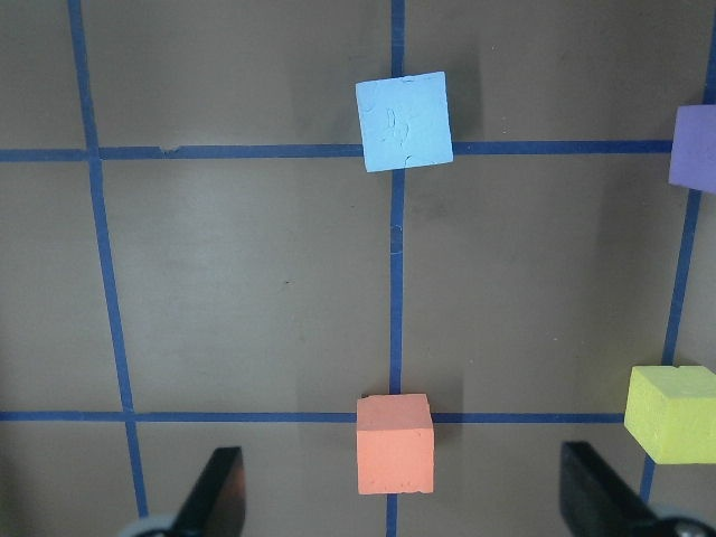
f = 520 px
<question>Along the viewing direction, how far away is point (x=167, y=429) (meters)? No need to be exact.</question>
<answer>I'd estimate 0.48 m.</answer>
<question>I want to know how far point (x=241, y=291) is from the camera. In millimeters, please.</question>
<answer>Around 445 mm.</answer>
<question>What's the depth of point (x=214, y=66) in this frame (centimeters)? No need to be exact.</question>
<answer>I'd estimate 40 cm.</answer>
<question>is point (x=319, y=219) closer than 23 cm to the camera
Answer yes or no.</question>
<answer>no</answer>
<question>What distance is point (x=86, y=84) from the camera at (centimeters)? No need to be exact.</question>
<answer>Roughly 40 cm.</answer>
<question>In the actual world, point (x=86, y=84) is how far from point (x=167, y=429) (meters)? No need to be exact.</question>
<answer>Roughly 0.30 m.</answer>
